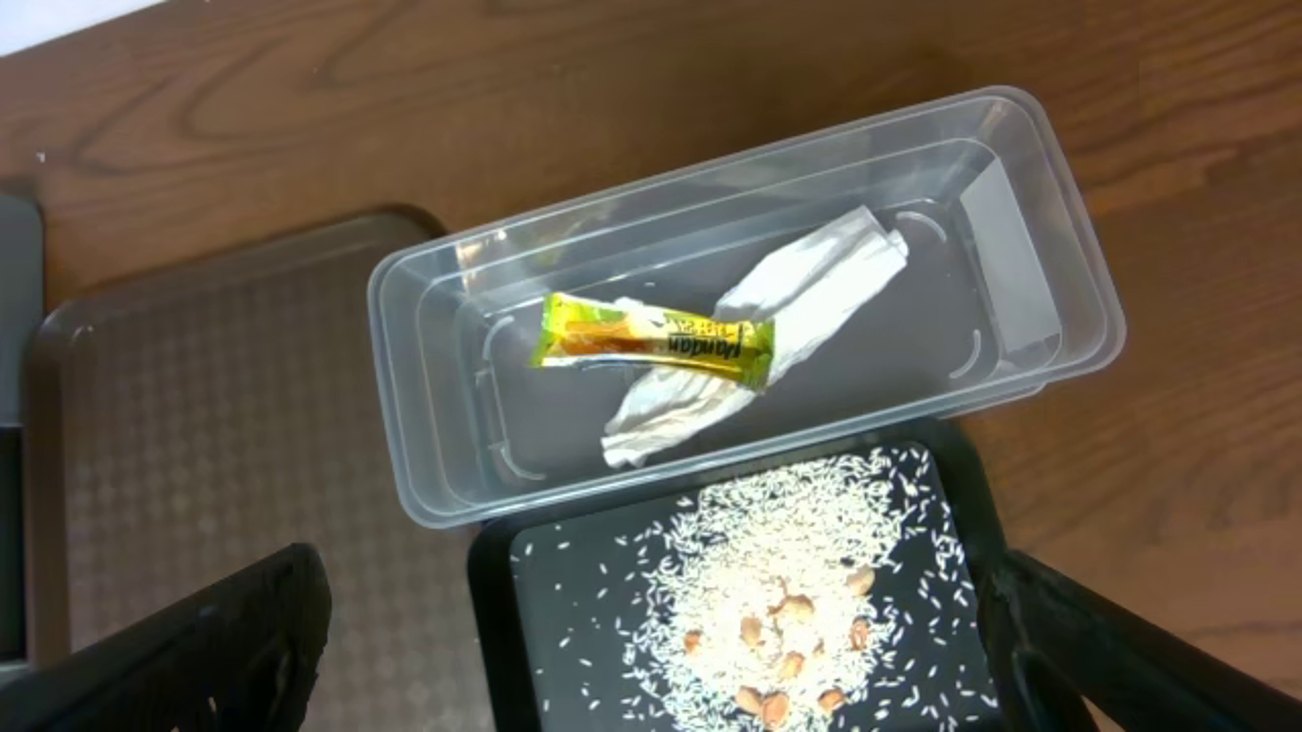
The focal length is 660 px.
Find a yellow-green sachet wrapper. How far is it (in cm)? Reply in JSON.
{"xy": [652, 340], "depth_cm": 36.5}
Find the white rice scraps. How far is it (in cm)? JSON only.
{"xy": [774, 590], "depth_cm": 36.0}
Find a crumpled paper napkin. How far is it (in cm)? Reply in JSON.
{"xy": [816, 285], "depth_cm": 35.8}
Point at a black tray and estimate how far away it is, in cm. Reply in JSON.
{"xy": [493, 608], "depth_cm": 37.5}
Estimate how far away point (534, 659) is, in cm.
37.4
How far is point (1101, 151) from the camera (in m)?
0.38
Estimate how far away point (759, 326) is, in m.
0.36
